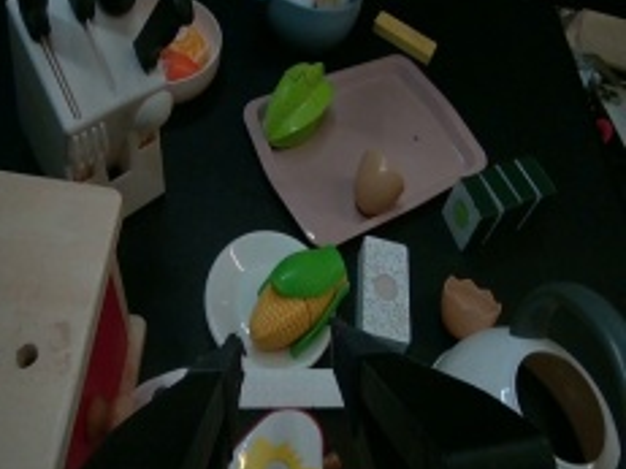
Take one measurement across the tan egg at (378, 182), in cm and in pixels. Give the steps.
Real size ≈ 4.1 cm
Edges: (356, 182), (402, 182)
Apparent size = 402 − 356 = 46 px
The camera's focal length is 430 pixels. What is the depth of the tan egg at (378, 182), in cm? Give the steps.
Depth = focal length × real size ÷ apparent size = 430 × 4.1 ÷ 46 = 38.3 cm
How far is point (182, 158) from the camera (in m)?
0.41
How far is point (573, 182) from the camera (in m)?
0.46
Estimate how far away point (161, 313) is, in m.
0.34
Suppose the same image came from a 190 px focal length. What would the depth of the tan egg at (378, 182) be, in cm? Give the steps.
Depth = focal length × real size ÷ apparent size = 190 × 4.1 ÷ 46 = 16.9 cm
